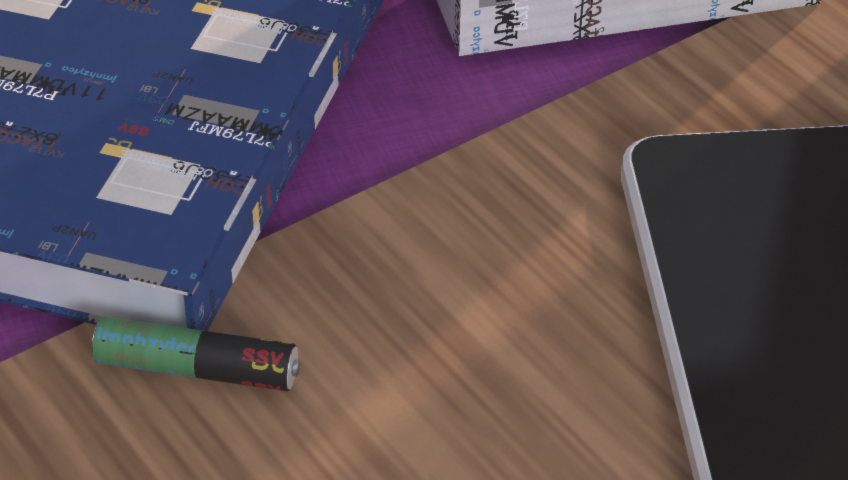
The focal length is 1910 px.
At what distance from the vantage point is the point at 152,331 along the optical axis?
1.368 feet

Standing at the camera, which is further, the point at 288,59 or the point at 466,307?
the point at 288,59

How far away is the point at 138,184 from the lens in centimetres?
44.0

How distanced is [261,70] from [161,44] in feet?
0.09

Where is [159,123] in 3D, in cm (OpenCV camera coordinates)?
(-6.3, -2.8, 45.5)

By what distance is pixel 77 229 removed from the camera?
1.407 ft

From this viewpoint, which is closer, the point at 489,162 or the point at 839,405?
the point at 839,405

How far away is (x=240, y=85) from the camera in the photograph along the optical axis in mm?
465

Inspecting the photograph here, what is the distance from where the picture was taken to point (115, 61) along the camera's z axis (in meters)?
0.47

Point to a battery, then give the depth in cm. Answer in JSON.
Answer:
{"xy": [195, 353], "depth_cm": 41.4}

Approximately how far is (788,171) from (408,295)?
9.8 cm

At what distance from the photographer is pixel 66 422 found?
1.351ft

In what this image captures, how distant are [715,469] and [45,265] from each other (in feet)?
0.51

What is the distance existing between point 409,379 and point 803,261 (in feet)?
0.31

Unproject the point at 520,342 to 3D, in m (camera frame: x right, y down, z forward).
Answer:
(0.022, 0.023, 0.430)

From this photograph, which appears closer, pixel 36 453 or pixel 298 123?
pixel 36 453

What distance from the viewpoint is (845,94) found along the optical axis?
1.619ft

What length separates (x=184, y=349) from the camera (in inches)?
16.32
